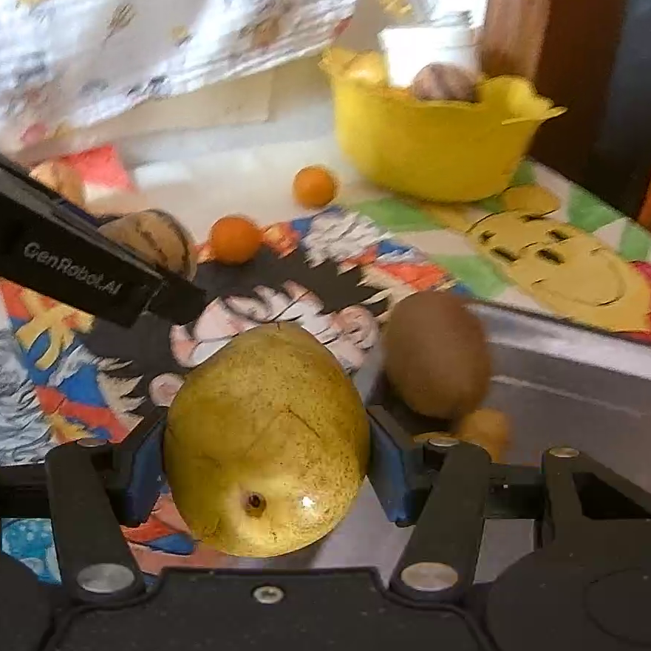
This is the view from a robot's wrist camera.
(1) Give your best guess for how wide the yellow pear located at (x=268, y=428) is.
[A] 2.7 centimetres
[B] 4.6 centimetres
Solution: [B]
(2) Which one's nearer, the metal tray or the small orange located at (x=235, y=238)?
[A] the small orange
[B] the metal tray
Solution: [B]
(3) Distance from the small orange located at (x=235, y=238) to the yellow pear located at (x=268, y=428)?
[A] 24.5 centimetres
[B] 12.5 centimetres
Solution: [A]
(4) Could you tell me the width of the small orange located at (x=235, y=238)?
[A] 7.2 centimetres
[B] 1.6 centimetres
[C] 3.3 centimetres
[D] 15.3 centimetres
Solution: [C]
